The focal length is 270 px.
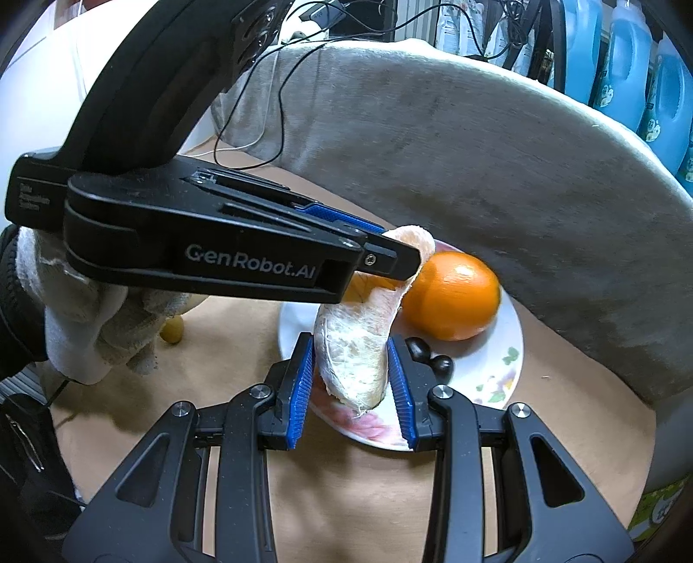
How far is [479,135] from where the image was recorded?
0.168 m

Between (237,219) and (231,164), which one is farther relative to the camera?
(231,164)

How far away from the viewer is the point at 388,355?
0.109 meters

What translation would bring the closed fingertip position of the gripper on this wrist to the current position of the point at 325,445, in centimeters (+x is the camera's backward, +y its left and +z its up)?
(-1.7, 1.6, -7.4)

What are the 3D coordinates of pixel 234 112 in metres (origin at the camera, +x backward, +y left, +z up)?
(-0.371, 0.196, 0.278)

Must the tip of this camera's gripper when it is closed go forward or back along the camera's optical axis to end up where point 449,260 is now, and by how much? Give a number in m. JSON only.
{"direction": "forward", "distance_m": 0.042}

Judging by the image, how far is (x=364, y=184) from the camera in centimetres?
28.8

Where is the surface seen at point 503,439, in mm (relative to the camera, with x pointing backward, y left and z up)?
(-59, -47, -50)

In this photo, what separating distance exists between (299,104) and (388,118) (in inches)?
5.20

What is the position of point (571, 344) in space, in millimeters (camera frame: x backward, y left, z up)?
(-190, -224, -72)

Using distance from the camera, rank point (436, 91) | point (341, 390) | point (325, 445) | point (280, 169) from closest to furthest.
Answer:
point (341, 390) < point (325, 445) < point (436, 91) < point (280, 169)

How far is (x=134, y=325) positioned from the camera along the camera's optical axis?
0.280ft

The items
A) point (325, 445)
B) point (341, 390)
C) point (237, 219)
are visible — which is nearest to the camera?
point (237, 219)

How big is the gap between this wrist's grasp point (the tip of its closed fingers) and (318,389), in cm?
4.3

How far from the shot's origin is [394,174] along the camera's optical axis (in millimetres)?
251

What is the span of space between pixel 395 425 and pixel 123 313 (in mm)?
153

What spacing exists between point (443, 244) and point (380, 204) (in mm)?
92

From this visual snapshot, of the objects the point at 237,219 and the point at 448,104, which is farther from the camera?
the point at 448,104

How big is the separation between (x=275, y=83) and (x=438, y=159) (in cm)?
23.9

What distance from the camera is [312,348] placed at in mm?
114

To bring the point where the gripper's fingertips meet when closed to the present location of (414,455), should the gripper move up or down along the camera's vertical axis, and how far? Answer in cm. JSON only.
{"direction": "down", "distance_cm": 8.2}

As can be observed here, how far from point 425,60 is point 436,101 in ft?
0.123

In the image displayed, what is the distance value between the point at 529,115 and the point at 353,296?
174 mm

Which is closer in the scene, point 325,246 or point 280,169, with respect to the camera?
point 325,246

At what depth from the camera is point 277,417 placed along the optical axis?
6.9cm

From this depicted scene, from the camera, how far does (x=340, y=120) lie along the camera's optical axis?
25.2 cm

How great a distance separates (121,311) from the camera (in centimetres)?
8.1
